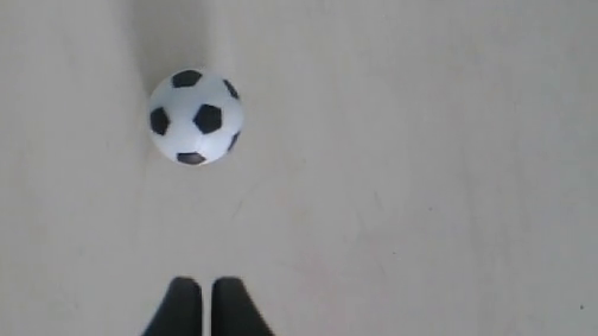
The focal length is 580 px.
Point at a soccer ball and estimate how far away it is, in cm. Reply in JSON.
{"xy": [196, 107], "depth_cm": 19.7}
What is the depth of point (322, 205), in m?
0.249
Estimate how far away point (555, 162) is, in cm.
28.4
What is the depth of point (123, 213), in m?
0.225
